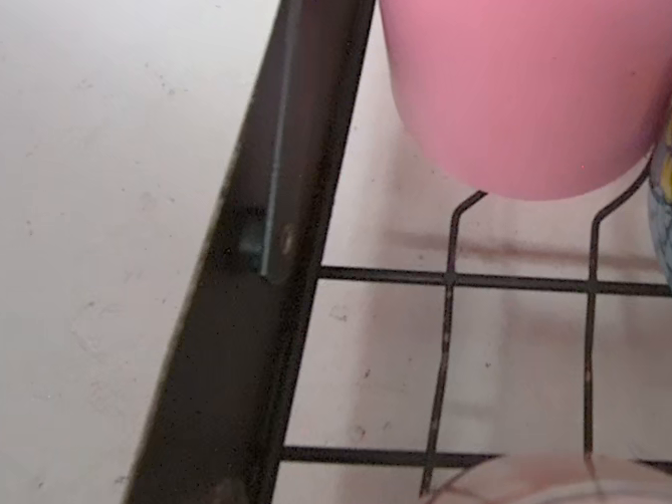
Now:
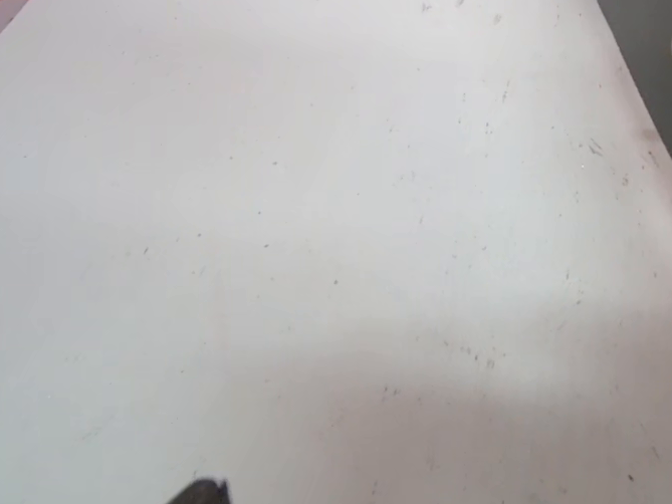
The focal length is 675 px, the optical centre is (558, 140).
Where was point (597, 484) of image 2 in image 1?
[197, 200]
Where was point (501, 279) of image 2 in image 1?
[216, 33]
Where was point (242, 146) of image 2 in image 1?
out of view
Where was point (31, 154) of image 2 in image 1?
out of view
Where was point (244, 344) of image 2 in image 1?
out of view
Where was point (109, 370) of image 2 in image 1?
out of view
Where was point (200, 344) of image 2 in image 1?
out of view
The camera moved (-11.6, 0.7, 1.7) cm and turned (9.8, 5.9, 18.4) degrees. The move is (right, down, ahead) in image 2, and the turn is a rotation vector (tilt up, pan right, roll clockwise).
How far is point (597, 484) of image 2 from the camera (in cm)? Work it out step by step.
Match in image 1: (197, 200)
Lens distortion: small, but non-square pixels can throw off triangulation
Estimated depth: about 15.8 cm
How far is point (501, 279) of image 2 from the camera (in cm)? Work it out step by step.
Match in image 1: (216, 33)
Lens distortion: small, but non-square pixels can throw off triangulation
Estimated depth: about 19.0 cm
